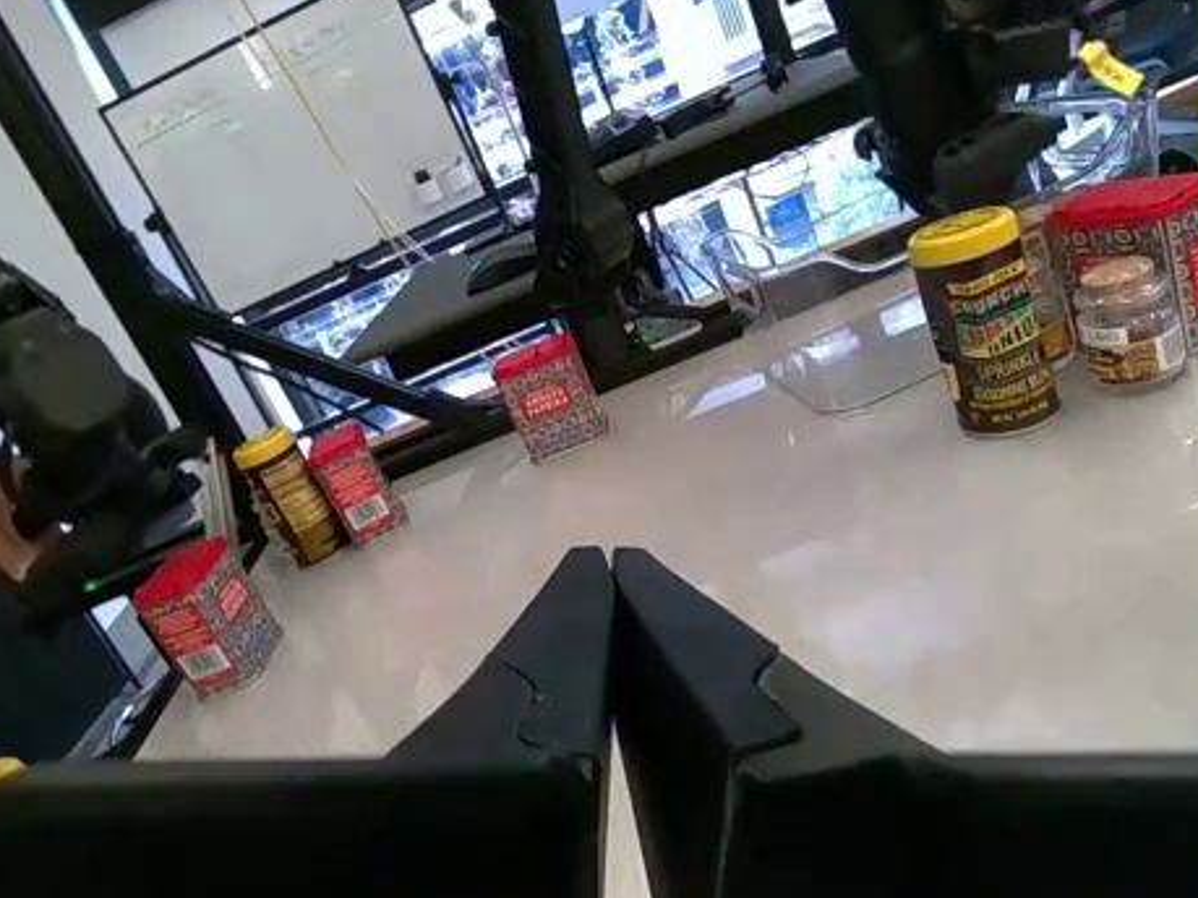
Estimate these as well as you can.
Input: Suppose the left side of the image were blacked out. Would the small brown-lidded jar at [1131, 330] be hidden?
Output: no
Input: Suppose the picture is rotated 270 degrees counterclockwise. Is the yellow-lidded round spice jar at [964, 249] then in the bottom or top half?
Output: bottom
